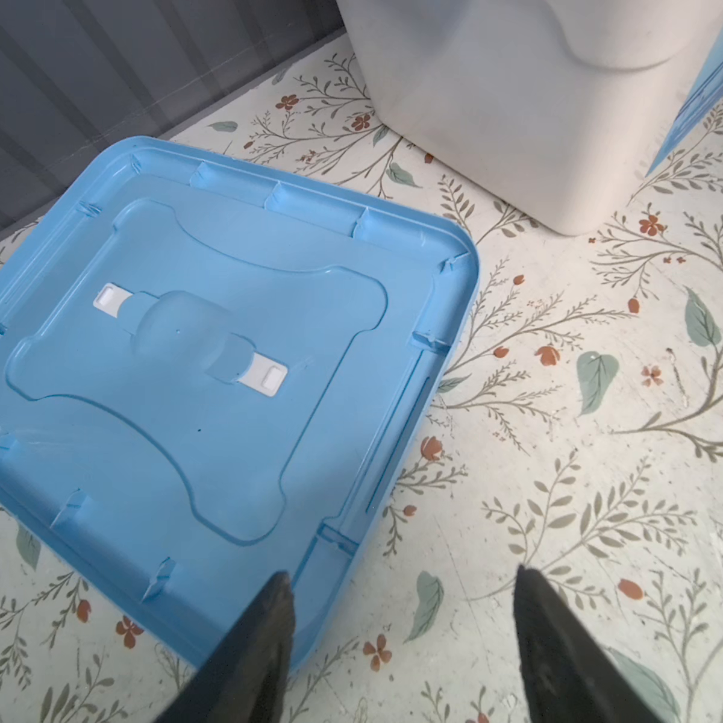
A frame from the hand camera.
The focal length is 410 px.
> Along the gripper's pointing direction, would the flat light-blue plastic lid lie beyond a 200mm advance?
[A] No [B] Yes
A
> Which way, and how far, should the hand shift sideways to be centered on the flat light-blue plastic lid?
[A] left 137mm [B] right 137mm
A
